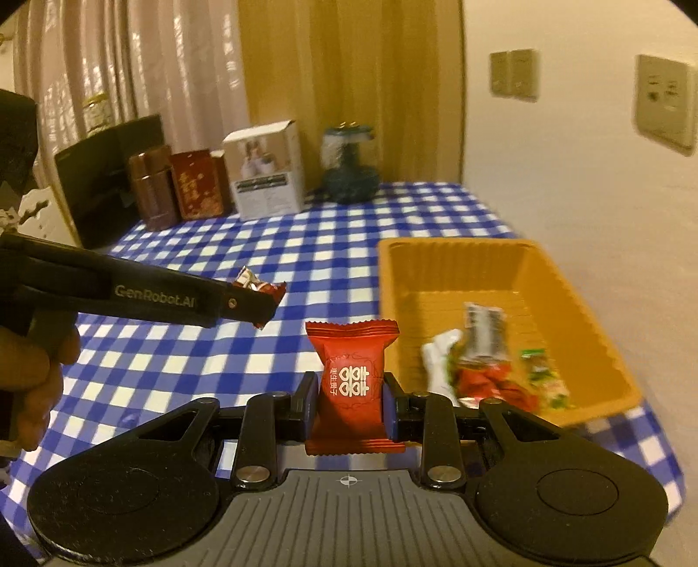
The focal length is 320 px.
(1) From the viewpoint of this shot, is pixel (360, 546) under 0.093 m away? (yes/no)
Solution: yes
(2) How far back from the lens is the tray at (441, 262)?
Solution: 0.391 m
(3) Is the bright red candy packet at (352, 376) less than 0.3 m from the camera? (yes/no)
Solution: yes
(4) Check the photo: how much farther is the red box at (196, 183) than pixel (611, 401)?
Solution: 0.455 m
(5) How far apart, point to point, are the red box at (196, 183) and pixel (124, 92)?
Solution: 1.232 m
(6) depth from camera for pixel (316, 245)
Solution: 0.536 m
